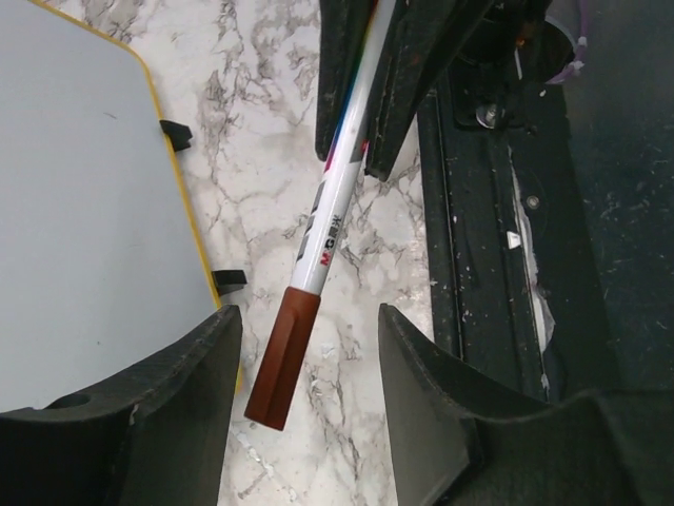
Straight-line distance, the point at [656, 213] to the cap at [283, 356]: 43.2 centimetres.
Between the point at [211, 411] and the point at [549, 318], the distance is 34.8 centimetres.
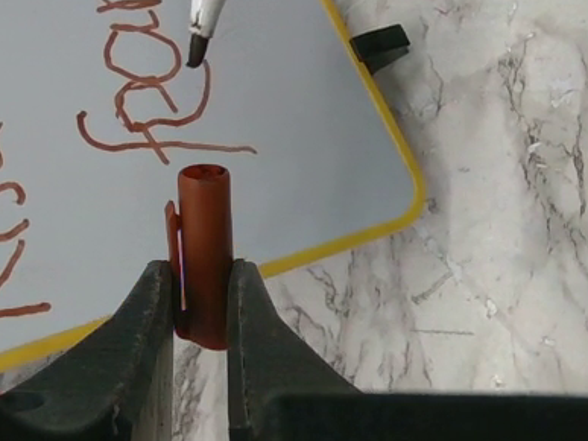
Straight-line distance, the point at [316, 95] to the point at [567, 66]: 12.1 centimetres.
Between the brown-red marker cap at [199, 254] and the point at [44, 181], the distance is 14.8 centimetres.
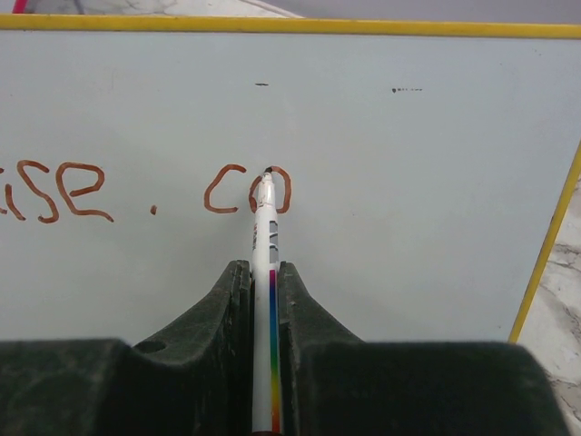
Straight-line distance, the point at [281, 250] to the white marker at [262, 244]: 7.4 centimetres.
Between the point at [495, 70] and the point at [553, 152], the distance is 5.7 centimetres.
